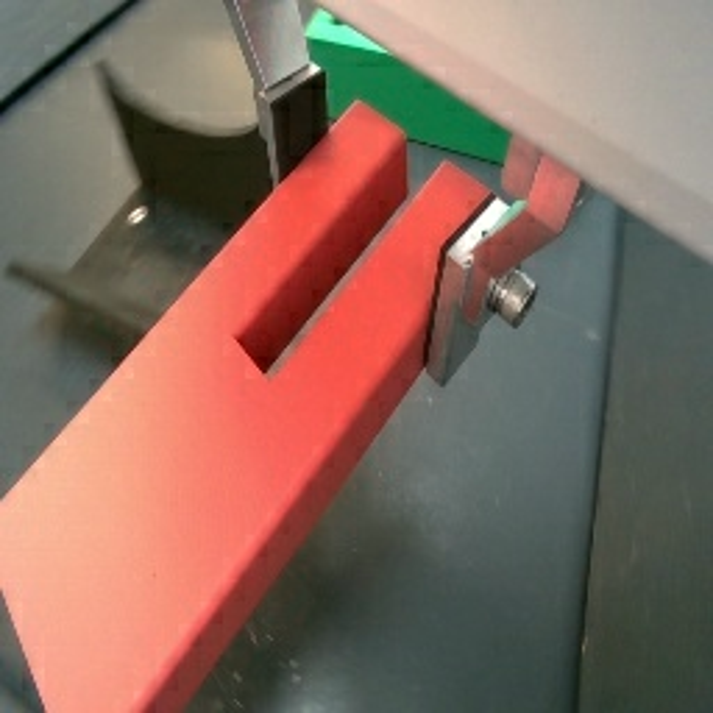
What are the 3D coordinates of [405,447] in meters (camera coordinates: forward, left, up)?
(0.230, -0.030, -0.036)

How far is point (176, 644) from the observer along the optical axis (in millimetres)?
104

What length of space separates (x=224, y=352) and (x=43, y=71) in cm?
41.2

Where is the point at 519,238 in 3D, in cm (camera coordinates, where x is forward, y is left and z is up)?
(10.4, -4.1, 2.1)

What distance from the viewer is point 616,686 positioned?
0.537ft

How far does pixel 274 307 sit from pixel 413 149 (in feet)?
0.804

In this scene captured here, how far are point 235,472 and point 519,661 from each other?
146mm

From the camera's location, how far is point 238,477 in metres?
0.114

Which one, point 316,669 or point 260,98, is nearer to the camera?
point 260,98

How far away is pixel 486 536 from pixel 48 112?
42.7cm

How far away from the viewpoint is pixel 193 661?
0.108 m

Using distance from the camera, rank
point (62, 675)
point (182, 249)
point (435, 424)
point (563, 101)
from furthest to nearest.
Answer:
point (182, 249)
point (435, 424)
point (62, 675)
point (563, 101)

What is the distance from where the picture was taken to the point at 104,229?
0.296m

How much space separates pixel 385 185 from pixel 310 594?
138 mm

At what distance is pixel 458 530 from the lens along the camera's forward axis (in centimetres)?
21.0

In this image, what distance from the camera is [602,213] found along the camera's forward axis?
0.309 metres

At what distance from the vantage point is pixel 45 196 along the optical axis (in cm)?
32.3

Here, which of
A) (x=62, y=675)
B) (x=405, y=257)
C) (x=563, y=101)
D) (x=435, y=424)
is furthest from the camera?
(x=435, y=424)

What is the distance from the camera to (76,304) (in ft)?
0.756

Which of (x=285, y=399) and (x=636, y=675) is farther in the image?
(x=636, y=675)

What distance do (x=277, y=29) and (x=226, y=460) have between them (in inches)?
4.04

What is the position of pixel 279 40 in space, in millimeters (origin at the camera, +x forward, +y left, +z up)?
(140, 22, 77)

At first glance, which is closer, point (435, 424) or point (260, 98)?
point (260, 98)
